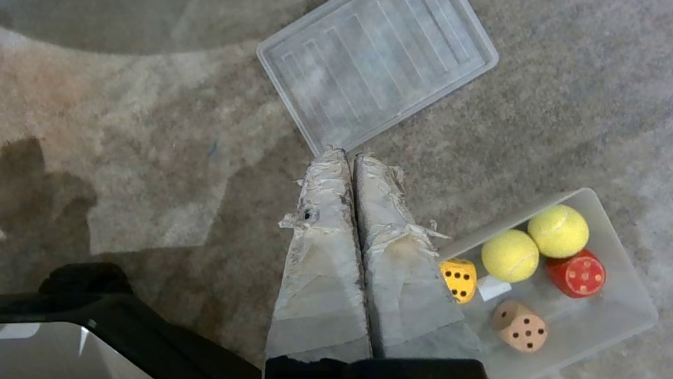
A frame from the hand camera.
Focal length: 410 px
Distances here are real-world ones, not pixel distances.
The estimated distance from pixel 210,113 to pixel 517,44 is 43.1 centimeters.
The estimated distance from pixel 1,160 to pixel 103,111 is 17.6 centimeters.
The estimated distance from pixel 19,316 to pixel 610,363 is 70.3 centimeters.
